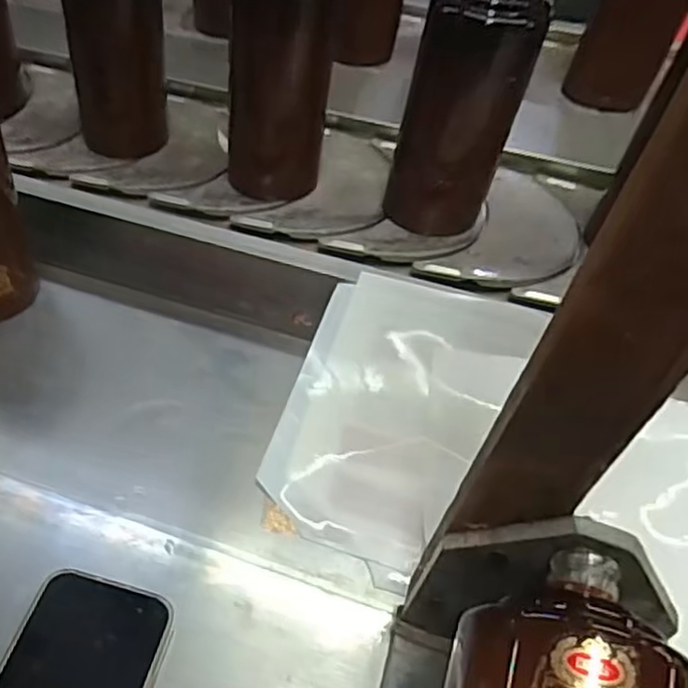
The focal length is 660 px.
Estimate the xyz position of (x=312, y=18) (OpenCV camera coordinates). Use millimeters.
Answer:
(-28, -231, 524)

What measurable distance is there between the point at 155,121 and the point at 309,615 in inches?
18.45

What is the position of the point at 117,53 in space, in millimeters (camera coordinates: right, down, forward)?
(-190, -237, 565)

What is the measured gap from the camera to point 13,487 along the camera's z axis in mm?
386

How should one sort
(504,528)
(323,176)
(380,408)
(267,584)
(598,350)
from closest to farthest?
(598,350)
(504,528)
(267,584)
(380,408)
(323,176)

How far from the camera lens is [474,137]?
0.543 metres

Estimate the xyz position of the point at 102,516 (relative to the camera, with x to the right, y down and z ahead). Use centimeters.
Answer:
(-14.8, 10.5, 37.6)

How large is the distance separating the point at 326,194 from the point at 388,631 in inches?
15.25

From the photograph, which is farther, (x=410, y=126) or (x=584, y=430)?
(x=410, y=126)

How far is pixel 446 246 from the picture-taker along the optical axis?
568 mm

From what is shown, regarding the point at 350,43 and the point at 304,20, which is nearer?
the point at 304,20

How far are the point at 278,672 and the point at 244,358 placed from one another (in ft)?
0.774

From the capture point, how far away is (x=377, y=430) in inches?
18.08

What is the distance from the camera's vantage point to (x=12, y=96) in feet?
2.113

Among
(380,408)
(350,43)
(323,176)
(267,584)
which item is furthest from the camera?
(350,43)

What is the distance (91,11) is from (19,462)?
0.368 metres

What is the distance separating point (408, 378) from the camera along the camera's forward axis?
49.1cm

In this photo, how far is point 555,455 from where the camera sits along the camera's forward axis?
25.7 cm

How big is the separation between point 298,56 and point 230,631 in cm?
42.1

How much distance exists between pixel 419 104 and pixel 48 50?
0.450 metres

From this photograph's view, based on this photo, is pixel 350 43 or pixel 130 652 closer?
pixel 130 652

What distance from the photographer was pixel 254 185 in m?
0.598

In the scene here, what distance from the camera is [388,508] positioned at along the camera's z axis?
0.410 m
